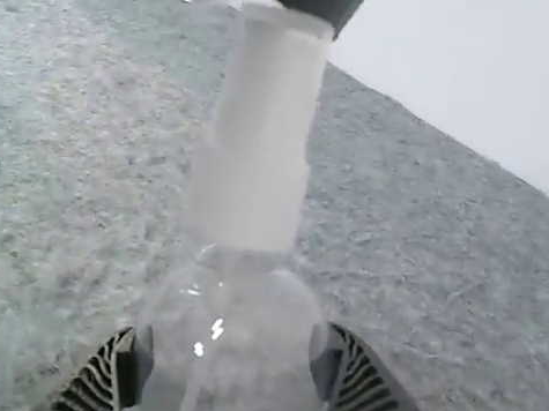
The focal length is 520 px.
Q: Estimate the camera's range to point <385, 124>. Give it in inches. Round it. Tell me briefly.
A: It's roughly 16 inches from the lens.
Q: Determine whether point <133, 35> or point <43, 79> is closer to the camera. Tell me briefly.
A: Point <43, 79> is in front.
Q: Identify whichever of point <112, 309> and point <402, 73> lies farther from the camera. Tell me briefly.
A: Farther: point <402, 73>
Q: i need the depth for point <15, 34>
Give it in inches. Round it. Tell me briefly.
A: Point <15, 34> sits about 14 inches away.
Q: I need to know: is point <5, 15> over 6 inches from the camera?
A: Yes
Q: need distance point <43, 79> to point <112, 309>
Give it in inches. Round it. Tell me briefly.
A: It's about 7 inches.
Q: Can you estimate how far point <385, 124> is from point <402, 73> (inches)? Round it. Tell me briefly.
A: Estimated: 3 inches.
